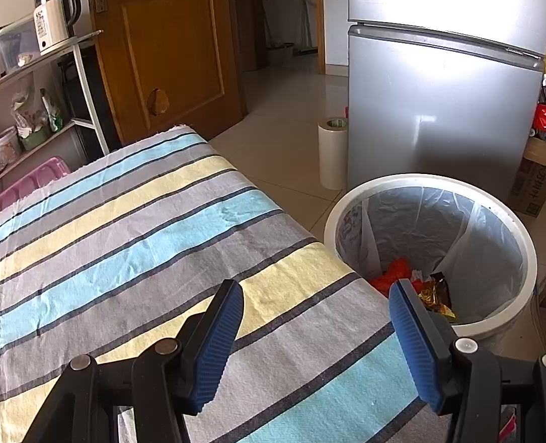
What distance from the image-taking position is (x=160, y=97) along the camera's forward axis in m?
1.27

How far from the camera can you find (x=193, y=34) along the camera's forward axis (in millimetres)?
1270

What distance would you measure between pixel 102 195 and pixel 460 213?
48.3 cm

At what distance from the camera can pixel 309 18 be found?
3.17 metres

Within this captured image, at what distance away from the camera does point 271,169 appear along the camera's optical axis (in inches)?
52.32

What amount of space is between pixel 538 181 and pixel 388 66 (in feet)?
2.41

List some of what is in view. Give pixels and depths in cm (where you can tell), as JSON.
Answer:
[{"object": "brown wooden door", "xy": [161, 4], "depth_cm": 105.3}, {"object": "white kettle", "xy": [53, 16]}, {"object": "paper roll", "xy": [333, 152], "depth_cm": 105.9}]

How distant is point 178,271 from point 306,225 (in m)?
0.81

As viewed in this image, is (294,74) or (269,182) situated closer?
(269,182)

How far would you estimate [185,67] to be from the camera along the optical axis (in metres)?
1.32

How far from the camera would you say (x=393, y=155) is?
0.77m

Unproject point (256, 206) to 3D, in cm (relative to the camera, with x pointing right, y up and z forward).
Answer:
(-1.6, 1.4, 30.8)

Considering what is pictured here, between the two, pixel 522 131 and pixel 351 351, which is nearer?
pixel 351 351

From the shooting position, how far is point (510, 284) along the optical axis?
0.887 feet

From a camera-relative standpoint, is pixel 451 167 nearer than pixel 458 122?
No

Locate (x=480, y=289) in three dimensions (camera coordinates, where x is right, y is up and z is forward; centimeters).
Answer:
(27.0, -9.6, 33.6)

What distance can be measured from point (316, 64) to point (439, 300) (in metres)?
2.94

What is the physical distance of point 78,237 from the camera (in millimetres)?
308
